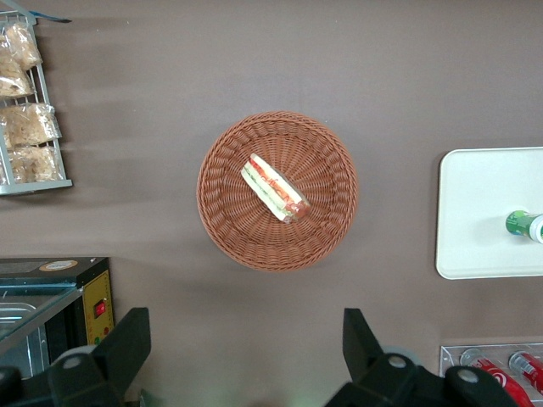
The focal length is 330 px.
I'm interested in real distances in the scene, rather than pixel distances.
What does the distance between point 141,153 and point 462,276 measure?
671 millimetres

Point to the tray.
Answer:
(475,195)

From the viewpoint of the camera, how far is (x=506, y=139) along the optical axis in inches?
24.39

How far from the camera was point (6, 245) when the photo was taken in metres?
0.622

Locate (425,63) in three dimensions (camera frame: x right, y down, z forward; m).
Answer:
(0.276, -0.263, 0.595)

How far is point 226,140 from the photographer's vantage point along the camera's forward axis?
56.2 centimetres

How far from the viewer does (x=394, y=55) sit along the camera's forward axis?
59.1cm

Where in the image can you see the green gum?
(526, 224)

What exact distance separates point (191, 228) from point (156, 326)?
0.220m

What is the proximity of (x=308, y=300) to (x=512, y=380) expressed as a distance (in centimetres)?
41.5

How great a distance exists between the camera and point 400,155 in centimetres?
62.1

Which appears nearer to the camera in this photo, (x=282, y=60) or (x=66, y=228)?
(x=282, y=60)

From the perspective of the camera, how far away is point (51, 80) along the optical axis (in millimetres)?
583

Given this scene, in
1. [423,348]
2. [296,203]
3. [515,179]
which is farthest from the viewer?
[423,348]

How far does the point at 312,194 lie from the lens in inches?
24.17

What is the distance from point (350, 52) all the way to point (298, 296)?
0.470m

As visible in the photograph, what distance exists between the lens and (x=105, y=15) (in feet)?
1.872

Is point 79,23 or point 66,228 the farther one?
point 66,228

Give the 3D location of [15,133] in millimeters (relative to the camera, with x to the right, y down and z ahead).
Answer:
(-429, -124, 544)
